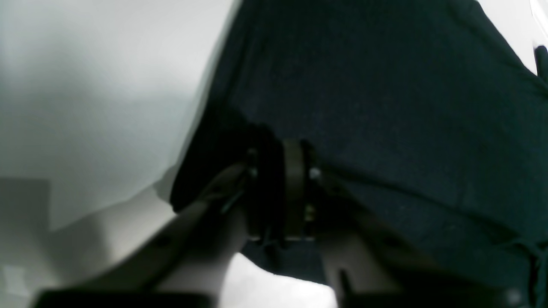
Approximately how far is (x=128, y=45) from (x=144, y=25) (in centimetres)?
1.4

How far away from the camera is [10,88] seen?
99 millimetres

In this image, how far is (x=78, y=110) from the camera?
0.108 meters

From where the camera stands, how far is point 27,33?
102mm

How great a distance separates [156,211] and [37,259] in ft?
0.171

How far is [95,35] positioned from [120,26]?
1.2 cm

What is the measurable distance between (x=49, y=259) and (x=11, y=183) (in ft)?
0.124

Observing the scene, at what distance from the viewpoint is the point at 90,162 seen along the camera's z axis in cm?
11.1

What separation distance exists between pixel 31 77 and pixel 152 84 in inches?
1.93

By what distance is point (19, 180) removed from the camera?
101 millimetres

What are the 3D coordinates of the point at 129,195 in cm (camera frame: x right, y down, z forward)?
(-7.6, 2.0, 11.8)

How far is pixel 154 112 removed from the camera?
0.400 ft

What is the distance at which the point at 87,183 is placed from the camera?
111 mm

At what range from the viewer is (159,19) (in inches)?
4.87

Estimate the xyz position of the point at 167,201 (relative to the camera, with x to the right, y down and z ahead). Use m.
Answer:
(-0.060, 0.024, 0.124)

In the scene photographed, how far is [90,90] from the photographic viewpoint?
110 mm

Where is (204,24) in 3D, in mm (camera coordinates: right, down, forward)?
(-43, -77, 134)

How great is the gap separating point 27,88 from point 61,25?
3.3 centimetres
